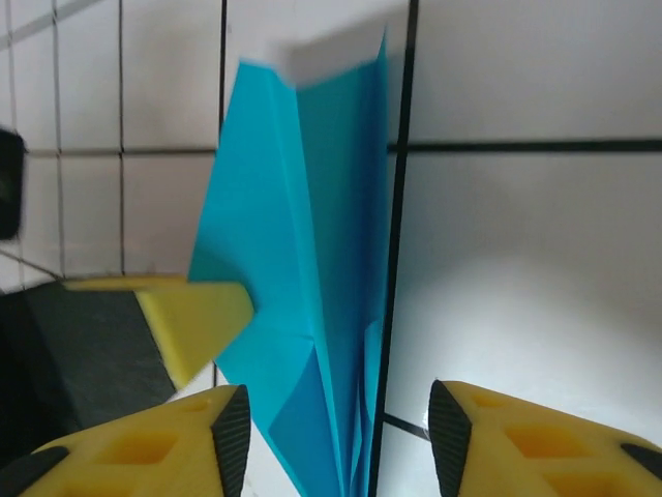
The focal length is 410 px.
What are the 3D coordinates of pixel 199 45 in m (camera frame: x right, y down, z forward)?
(-0.067, -0.105, 0.205)

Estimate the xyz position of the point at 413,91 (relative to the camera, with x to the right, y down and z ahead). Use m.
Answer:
(0.028, -0.055, 0.139)

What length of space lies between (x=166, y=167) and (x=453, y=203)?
16.9cm

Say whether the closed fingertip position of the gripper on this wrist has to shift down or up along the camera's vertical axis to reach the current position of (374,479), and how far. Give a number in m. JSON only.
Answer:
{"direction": "down", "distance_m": 0.056}

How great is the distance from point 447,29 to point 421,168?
4.4 centimetres

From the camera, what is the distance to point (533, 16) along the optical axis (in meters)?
0.115

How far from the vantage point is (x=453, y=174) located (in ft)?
0.436

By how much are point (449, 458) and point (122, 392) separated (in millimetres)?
103

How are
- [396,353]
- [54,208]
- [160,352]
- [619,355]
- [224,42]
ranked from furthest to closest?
[54,208] → [224,42] → [396,353] → [160,352] → [619,355]

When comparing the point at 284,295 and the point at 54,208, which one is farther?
the point at 54,208

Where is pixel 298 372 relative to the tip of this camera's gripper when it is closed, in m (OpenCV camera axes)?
(-0.015, 0.013, 0.070)

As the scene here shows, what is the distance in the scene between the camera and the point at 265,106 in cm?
15.0

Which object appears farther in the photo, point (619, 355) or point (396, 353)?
point (396, 353)

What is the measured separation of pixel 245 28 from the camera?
184 millimetres

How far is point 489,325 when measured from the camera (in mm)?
130

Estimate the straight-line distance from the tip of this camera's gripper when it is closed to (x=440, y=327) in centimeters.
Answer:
6.0

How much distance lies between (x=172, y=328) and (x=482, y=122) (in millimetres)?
118

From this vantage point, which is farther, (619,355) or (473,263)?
(473,263)

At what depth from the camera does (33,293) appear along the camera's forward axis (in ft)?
0.417

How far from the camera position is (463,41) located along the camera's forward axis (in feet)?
0.418

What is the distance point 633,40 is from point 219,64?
6.51 inches

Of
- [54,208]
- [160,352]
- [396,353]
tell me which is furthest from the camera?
[54,208]

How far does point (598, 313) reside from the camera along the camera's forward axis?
0.112 meters

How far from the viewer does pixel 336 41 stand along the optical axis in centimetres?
15.6

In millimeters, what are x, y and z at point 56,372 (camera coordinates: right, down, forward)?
(-87, 38, 129)

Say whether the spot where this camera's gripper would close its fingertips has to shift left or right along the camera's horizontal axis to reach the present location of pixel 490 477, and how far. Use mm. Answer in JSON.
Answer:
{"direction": "right", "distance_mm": 21}
